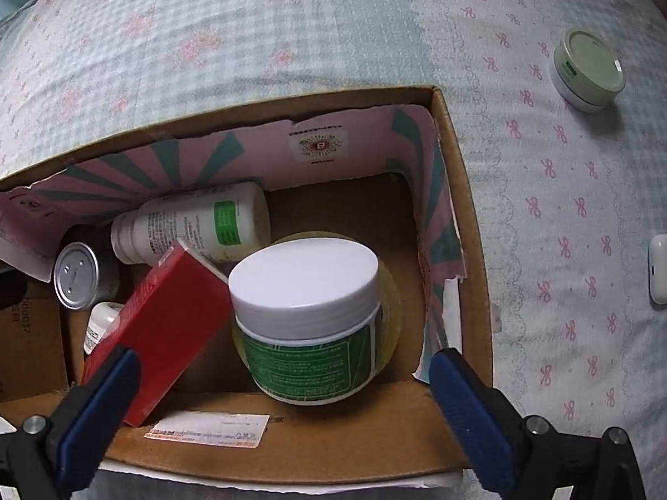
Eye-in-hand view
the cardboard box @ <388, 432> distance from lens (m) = 0.14
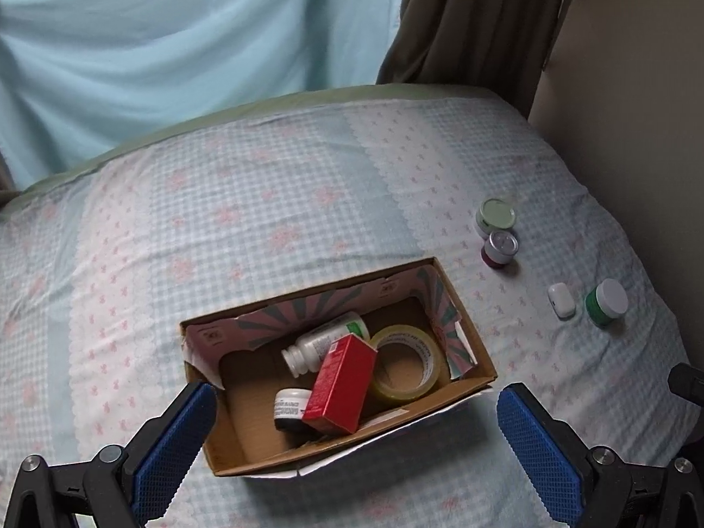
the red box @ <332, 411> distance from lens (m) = 0.31
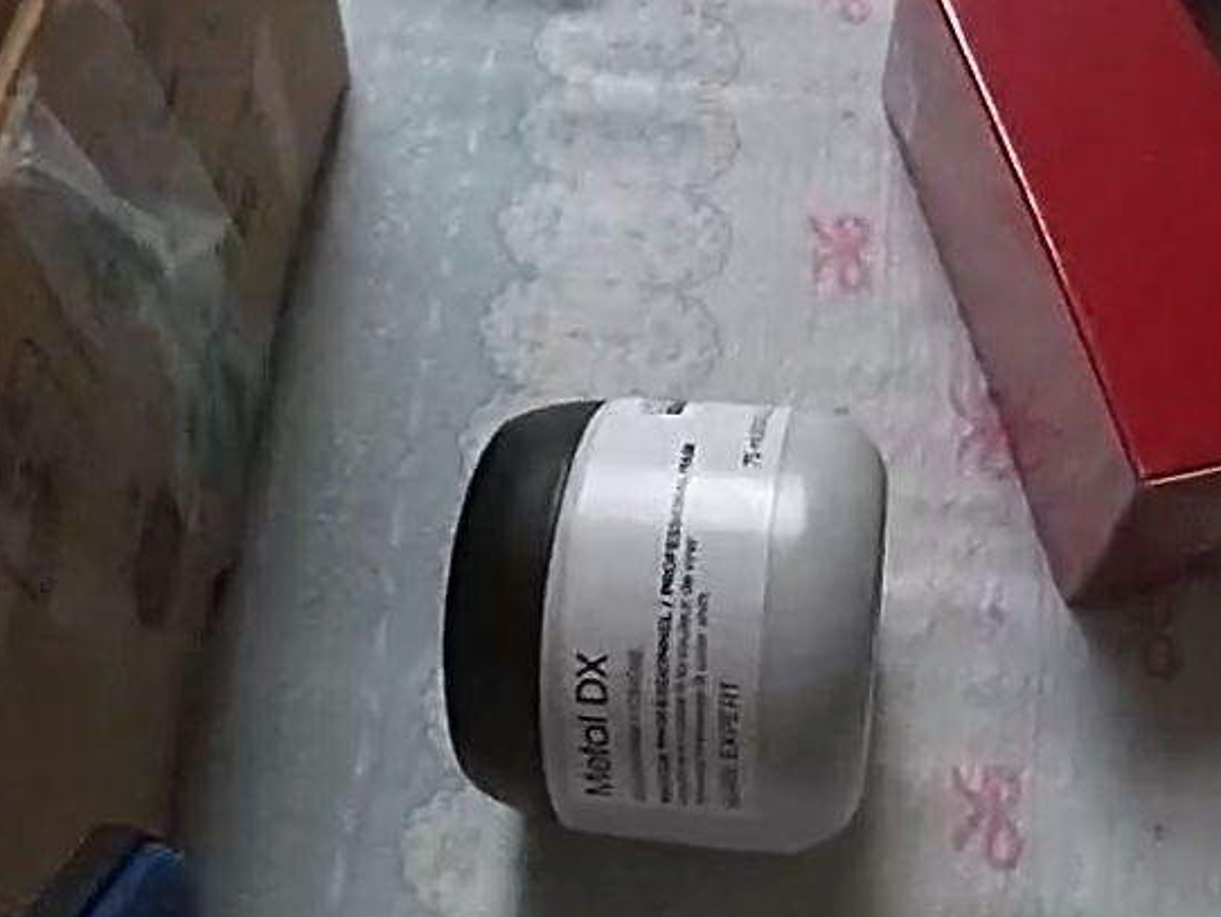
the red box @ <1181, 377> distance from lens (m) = 0.18
